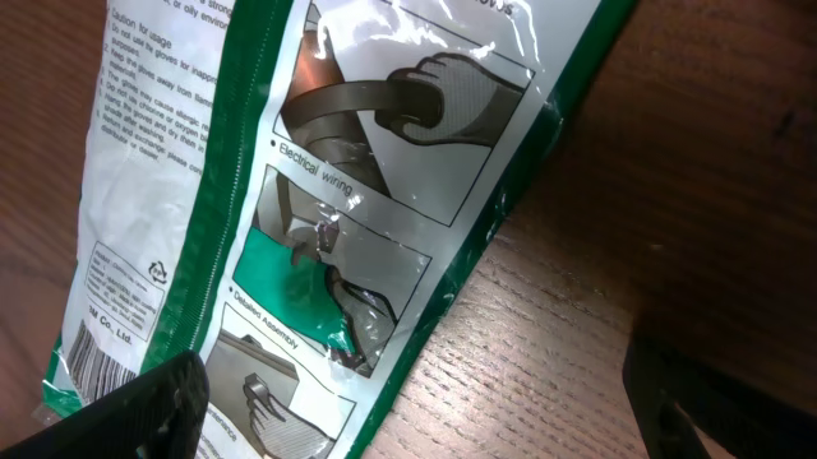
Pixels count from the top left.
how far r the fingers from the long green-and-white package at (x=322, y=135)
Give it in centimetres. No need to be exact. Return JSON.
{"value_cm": 6}
